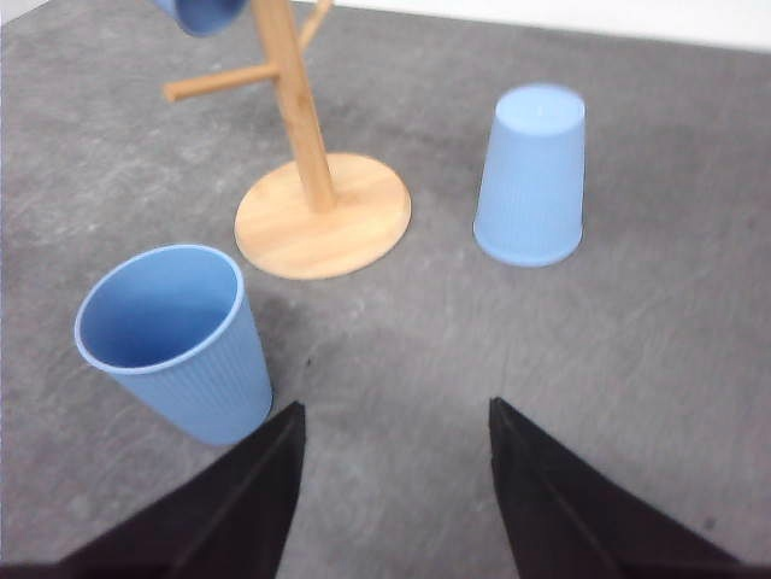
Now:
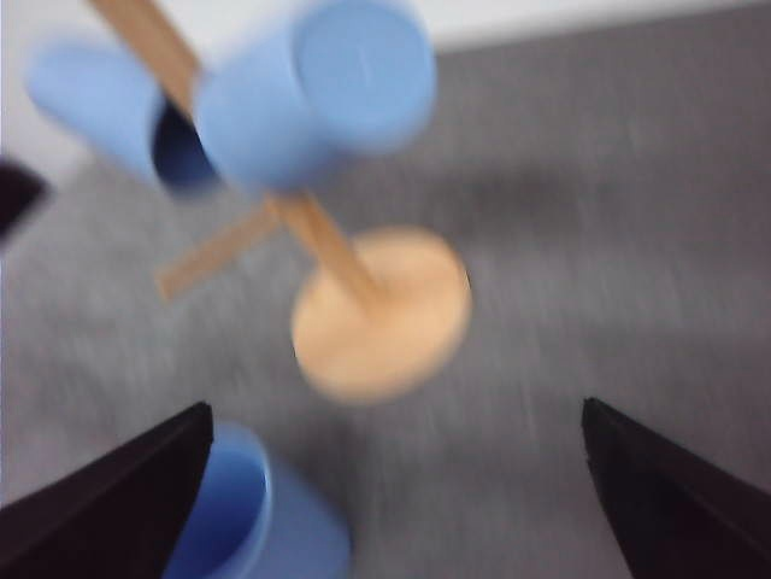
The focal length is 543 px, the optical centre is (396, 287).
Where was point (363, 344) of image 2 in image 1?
[307, 234]
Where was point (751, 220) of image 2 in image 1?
[638, 196]
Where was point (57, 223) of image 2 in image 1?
out of view
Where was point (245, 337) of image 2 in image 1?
[180, 216]
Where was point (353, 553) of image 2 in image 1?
[274, 395]
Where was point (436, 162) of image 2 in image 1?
[392, 110]
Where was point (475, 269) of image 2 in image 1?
[416, 196]
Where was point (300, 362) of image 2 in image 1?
[241, 241]
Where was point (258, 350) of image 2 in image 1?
[194, 229]
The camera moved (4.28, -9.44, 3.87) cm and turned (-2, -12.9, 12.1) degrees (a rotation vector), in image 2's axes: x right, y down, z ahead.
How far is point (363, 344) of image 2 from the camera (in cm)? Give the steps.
Match in image 1: (307, 234)
Lens distortion: small
Without the rotation = (307, 234) rotated by (2, 12.9, -12.1) degrees = (418, 223)
Shift in y = 223 - 344 = -121 px
Pixels from centre = 223 - 287 = -64 px
Depth = (focal length · move down - pixels from centre · move ahead) / shift = (543 · (-9.44) - (-64) · 3.87) / (-121) = (-5125.92 - (-247.68)) / (-121) = -4878.24 / (-121) = 40.3 cm
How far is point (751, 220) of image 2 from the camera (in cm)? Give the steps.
Match in image 1: (638, 196)
Lens distortion: small
Without the rotation = (638, 196) rotated by (2, 12.9, -12.1) degrees = (774, 92)
Shift in y = 92 - 220 = -128 px
Pixels from centre = 92 - 287 = -195 px
Depth = (focal length · move down - pixels from centre · move ahead) / shift = (543 · (-9.44) - (-195) · 3.87) / (-128) = (-5125.92 - (-754.65)) / (-128) = -4371.27 / (-128) = 34.2 cm
